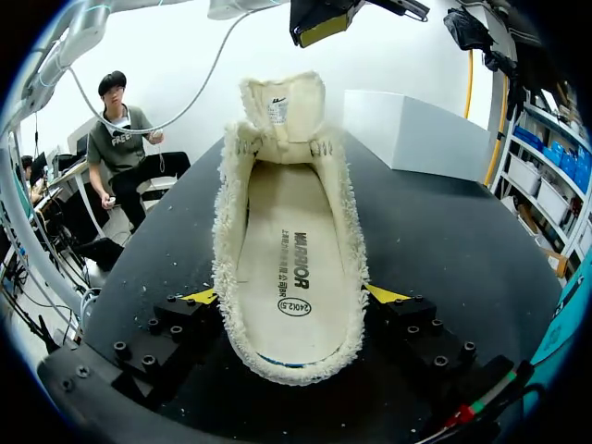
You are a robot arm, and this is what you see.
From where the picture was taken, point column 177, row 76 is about 95.7 centimetres away.
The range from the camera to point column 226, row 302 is 8.2 centimetres.
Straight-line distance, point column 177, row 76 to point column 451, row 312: 177.1 centimetres.
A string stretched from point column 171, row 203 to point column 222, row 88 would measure 134.0 centimetres.
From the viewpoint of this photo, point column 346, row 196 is 12.1 centimetres away.
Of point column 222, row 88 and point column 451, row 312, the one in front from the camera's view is point column 451, row 312.
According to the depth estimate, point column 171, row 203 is 22.5 centimetres from the camera.
